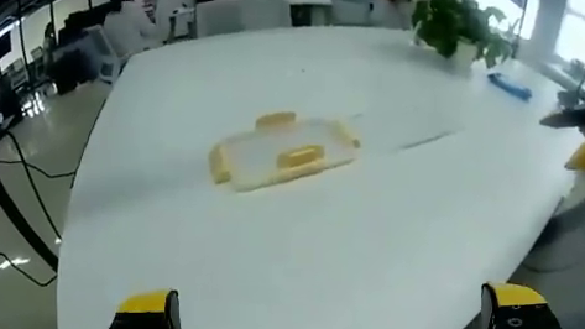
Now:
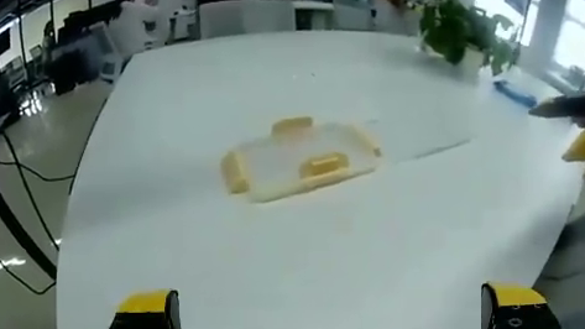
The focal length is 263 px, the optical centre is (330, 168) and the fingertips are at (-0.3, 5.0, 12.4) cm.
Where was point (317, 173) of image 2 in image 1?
[294, 165]
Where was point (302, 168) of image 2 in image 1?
[279, 160]
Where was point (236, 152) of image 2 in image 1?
[222, 145]
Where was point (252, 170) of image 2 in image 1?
[235, 162]
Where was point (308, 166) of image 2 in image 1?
[285, 158]
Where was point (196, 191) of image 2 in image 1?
[186, 183]
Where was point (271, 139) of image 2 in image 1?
[255, 133]
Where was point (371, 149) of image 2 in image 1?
[350, 140]
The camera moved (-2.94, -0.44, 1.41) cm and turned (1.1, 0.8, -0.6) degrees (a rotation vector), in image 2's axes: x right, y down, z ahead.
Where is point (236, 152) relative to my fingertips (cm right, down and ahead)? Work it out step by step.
Same point in image 1: (222, 145)
Lens distortion: too large to triangulate
Depth by eye ≈ 32.7 cm
Right of the camera ≈ -12.2 cm
Down from the camera ≈ -2.0 cm
Offset = (right, down, depth) − fingertips = (-12.2, -2.0, 32.7) − (-0.3, 5.0, 12.4) = (-11.9, -7.0, 20.3) cm
If I closed now, would that point be between the fingertips? no
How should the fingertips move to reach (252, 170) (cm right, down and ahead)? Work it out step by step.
Same point in image 1: (235, 162)
Lens distortion: too large to triangulate
Depth by eye ≈ 31.1 cm
Right of the camera ≈ -9.5 cm
Down from the camera ≈ 0.2 cm
Offset = (right, down, depth) − fingertips = (-9.5, 0.2, 31.1) − (-0.3, 5.0, 12.4) = (-9.2, -4.8, 18.7) cm
If I closed now, would that point be between the fingertips? no
